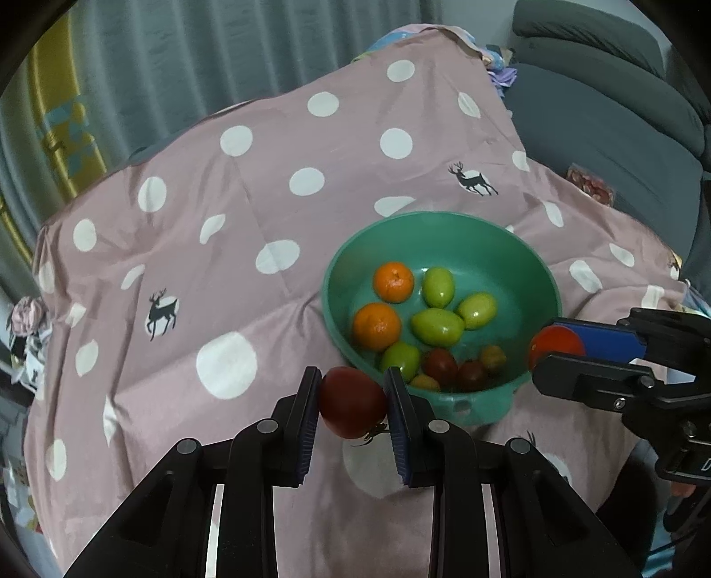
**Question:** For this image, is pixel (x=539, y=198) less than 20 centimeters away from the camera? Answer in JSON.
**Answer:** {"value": false}

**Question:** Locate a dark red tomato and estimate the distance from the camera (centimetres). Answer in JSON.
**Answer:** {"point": [353, 400], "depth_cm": 10}

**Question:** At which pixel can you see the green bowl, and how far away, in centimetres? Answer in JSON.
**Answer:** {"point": [529, 262], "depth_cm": 22}

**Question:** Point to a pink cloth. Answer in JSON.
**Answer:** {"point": [267, 200]}

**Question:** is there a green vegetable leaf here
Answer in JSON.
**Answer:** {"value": false}

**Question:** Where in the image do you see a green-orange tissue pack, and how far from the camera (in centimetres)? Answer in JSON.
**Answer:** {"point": null, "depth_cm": null}

